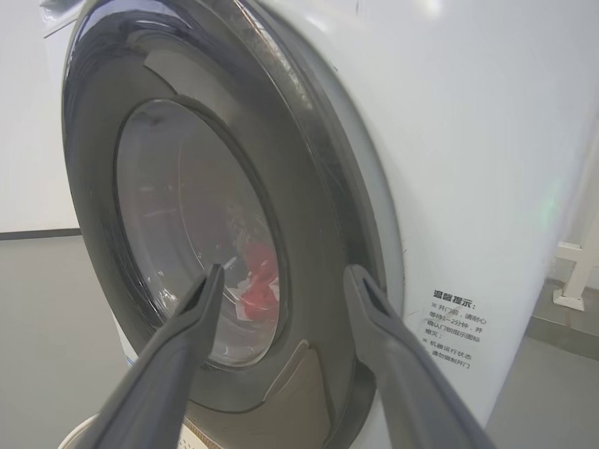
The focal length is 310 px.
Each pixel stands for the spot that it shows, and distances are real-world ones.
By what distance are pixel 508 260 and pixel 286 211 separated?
112mm

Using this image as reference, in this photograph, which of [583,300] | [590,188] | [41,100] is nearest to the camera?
[590,188]

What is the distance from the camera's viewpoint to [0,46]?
116.1 cm

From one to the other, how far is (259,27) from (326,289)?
5.54 inches

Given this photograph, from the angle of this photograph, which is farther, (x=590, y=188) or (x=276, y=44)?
(x=590, y=188)

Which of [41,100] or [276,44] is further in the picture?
[41,100]

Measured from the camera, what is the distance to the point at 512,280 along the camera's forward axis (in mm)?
154

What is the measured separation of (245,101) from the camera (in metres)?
0.163

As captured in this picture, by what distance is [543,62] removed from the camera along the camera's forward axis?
0.124 meters

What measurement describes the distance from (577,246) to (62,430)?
1219 mm

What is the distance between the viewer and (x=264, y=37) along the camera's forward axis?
0.149 metres

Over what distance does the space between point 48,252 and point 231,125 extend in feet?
5.337

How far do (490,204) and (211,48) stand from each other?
0.536 ft

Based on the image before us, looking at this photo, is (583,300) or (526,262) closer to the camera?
(526,262)

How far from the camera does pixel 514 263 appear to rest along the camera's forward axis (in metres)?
0.152

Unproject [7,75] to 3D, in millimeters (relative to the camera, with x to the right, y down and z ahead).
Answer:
(-1302, -669, 1208)

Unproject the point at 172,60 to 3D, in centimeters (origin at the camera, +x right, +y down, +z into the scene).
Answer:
(-8.2, -10.6, 18.9)

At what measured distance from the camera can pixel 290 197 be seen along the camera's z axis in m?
0.169

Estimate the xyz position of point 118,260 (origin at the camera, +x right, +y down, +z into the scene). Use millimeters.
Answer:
(-249, 51, 397)

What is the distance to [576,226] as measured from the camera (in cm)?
78.1

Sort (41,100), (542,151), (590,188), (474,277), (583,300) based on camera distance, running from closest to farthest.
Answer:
(542,151) < (474,277) < (590,188) < (583,300) < (41,100)

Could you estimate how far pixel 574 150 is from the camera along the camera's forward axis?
0.128m

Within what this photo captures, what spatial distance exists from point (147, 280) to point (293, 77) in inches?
13.88
